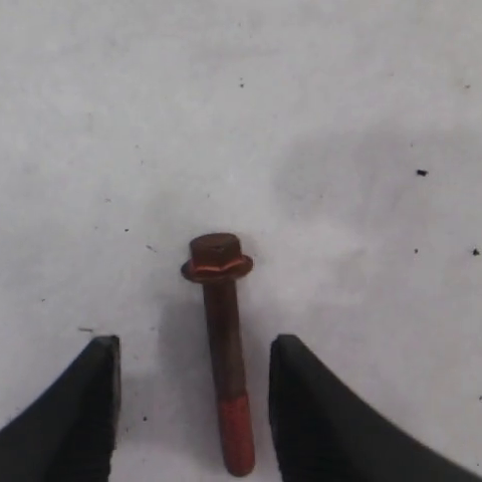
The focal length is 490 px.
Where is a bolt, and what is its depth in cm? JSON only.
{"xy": [218, 261], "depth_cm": 12.9}
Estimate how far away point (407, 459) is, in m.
0.068
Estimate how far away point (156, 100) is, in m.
0.140
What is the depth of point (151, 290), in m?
0.151
